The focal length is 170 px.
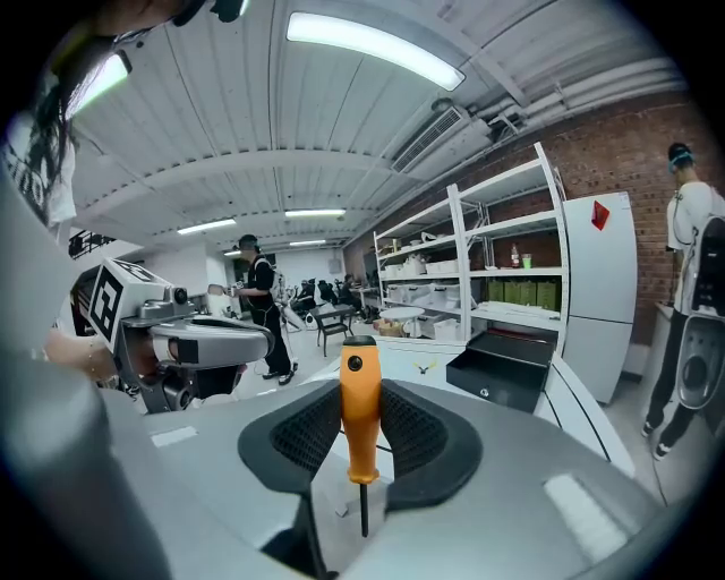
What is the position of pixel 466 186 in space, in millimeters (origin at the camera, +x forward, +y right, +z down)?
(2033, 1502, -1545)

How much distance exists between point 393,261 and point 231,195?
3.48 meters

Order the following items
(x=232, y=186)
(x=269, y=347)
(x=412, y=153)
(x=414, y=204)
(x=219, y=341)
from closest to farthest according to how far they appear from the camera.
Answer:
(x=219, y=341) < (x=269, y=347) < (x=412, y=153) < (x=232, y=186) < (x=414, y=204)

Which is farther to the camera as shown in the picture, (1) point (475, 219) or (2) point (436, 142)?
(1) point (475, 219)

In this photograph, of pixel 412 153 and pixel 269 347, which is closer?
pixel 269 347

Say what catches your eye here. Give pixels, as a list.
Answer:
- screwdriver (359, 420)

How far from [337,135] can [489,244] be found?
2.37 meters

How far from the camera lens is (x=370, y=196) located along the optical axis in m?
3.63

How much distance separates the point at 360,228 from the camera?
534.0 centimetres

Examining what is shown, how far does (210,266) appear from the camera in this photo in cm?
413.5

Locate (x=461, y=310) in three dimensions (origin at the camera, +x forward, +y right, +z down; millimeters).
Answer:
(1774, 1117, 209)

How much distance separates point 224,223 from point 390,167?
3.11 meters

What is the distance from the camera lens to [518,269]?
1.16 metres

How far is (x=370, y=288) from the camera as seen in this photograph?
484.3 cm

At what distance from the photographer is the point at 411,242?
8.172ft

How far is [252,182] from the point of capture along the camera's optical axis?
225.6 centimetres

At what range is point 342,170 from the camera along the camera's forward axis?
249.3 cm

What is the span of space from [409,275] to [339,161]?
6.518 feet
